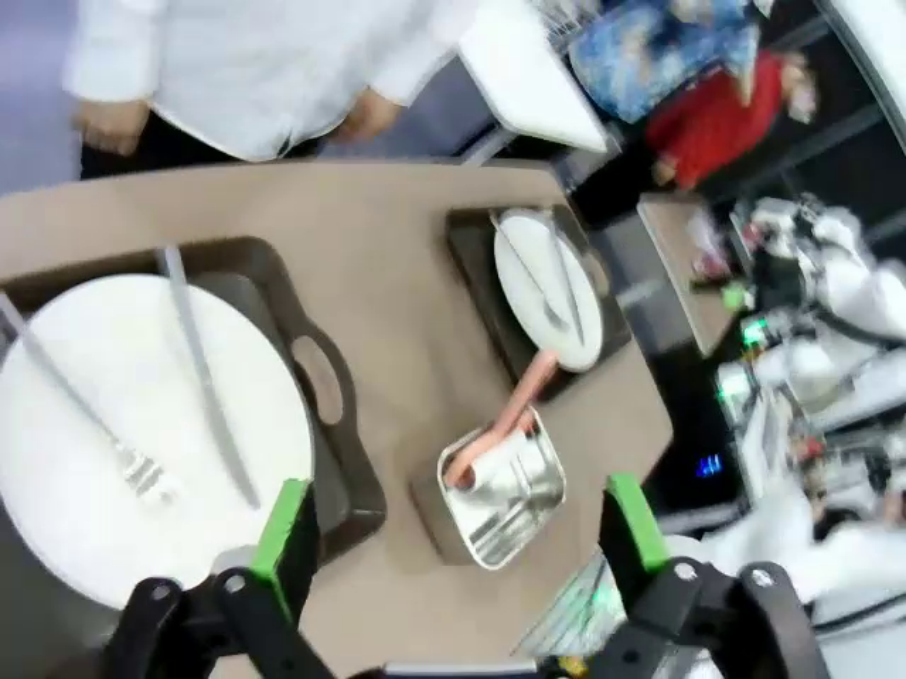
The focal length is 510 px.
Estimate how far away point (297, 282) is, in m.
0.490
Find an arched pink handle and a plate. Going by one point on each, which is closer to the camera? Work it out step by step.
Arched pink handle: at (514, 416), depth ≈ 50.5 cm
Plate: at (527, 229), depth ≈ 79.7 cm
Compare the depths: 50.5 < 79.7
Closer to the camera: arched pink handle
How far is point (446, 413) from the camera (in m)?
0.566
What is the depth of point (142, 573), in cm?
28.6
